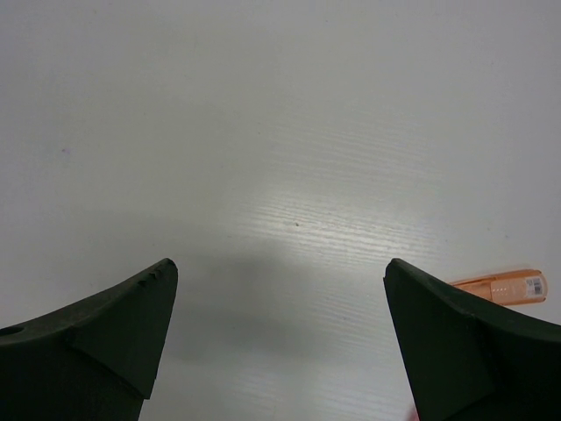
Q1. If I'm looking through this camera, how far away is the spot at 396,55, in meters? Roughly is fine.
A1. Looks like 0.30m.

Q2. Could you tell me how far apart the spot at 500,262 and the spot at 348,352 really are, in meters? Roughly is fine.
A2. 0.15m

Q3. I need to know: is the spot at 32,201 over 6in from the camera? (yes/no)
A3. Yes.

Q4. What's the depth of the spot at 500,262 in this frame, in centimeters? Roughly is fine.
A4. It's 29cm away.

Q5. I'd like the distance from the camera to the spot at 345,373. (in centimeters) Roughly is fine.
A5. 27cm from the camera.

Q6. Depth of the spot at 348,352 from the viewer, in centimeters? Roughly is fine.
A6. 28cm or so.

